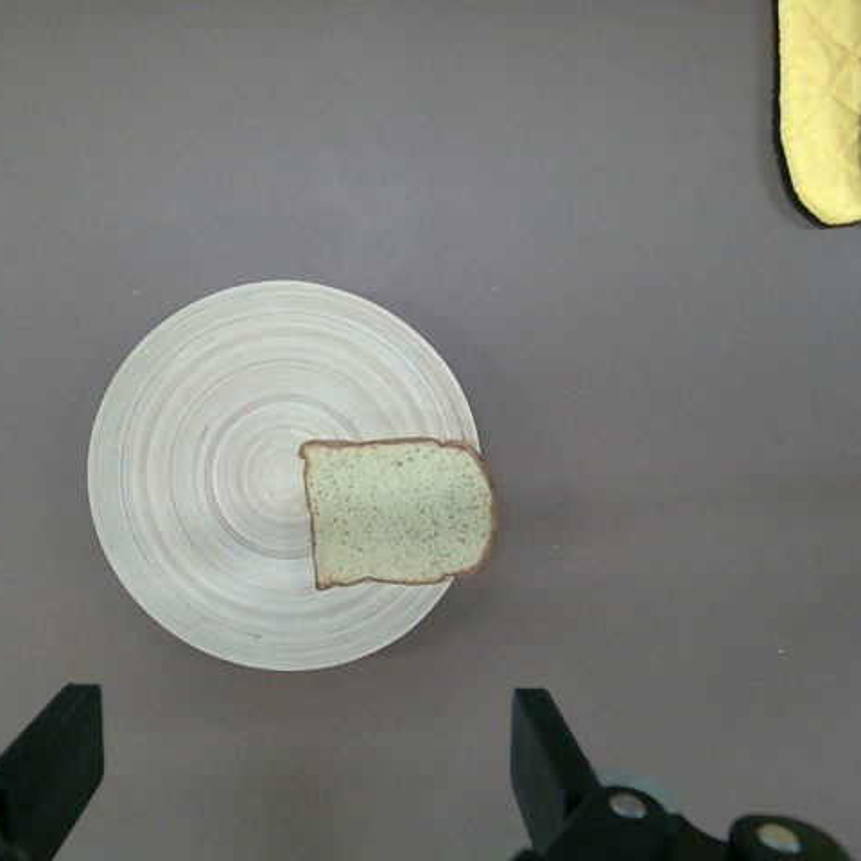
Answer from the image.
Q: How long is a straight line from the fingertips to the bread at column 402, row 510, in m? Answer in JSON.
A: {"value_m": 0.360}
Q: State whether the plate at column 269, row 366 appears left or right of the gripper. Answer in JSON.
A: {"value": "left"}
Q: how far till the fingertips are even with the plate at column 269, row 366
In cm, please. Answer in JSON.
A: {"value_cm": 38.2}
